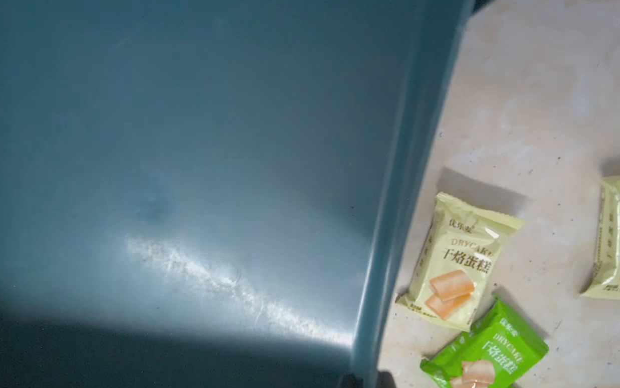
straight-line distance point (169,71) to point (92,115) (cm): 3
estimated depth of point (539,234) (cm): 20
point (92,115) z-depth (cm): 13
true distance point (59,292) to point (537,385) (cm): 29
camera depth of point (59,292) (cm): 16
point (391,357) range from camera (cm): 24
